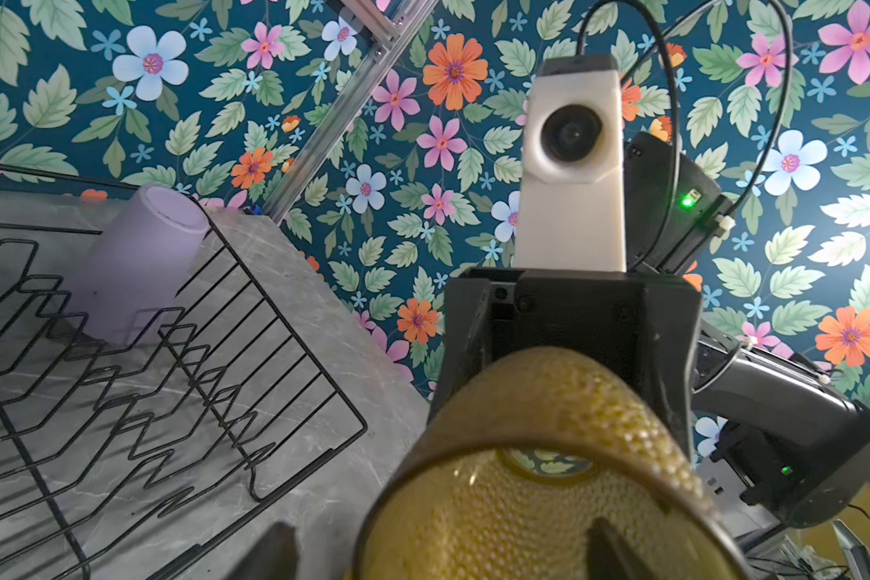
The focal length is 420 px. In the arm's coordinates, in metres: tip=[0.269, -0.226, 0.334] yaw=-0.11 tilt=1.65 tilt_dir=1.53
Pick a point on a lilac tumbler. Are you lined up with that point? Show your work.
Lilac tumbler: at (143, 260)
Spot straight below the gripper: below the image
Offset right in the image ≈ -0.189 m
Offset up in the image ≈ 0.296 m
Image right, in the arm's axes = (cos(yaw), sin(yaw)) = (cos(-0.11), sin(-0.11)) = (0.994, -0.110)
Image up, in the arm's axes = (-sin(yaw), cos(yaw)) = (0.110, 0.994)
Move = offset right * image right + offset up * image up = -0.189 * (0.994, -0.110) + 0.296 * (0.110, 0.994) = (-0.155, 0.315) m
Target = tip + move = (0.269, -0.226) + (-0.155, 0.315) = (0.114, 0.089) m
Length of the move = sqrt((-0.155)^2 + 0.315^2) = 0.351 m
Lined up (within 0.02 m)? 0.351 >= 0.02, so no
